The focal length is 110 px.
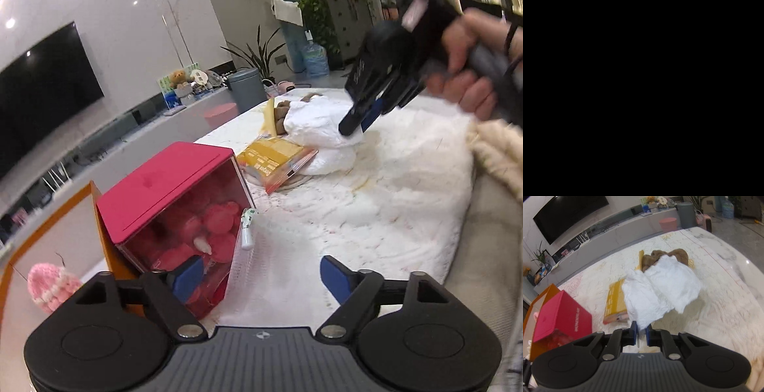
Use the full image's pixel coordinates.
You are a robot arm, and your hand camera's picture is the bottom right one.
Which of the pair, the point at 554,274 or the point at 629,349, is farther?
the point at 554,274

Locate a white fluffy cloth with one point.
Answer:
[661,286]

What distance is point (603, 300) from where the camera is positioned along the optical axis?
0.32m

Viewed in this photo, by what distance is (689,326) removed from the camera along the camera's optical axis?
7.64 inches

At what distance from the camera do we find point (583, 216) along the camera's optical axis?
1.13 meters

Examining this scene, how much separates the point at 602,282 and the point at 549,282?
80.60 inches

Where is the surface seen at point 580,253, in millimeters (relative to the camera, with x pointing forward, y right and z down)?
(1421, -935, -667)

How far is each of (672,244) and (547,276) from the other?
2.17m

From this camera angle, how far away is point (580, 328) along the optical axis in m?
0.22

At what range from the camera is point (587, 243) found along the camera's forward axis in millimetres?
1348

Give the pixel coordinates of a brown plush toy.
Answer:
[655,256]

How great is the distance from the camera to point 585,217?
1.22m

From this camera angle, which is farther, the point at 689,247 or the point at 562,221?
the point at 562,221

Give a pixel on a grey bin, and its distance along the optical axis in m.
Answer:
[685, 213], 1.085 m

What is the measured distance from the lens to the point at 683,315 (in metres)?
0.21

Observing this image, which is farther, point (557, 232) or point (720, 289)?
point (557, 232)

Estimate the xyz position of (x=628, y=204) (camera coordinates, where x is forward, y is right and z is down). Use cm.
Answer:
(123.1, -20.2, -138.3)

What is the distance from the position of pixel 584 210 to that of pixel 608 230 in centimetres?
52.1

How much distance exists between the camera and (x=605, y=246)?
4.766ft

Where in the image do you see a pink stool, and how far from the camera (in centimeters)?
(667,224), 106.3 centimeters

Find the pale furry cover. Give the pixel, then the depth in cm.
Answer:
[718, 316], 18.0 cm

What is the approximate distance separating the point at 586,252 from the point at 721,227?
81.15 inches
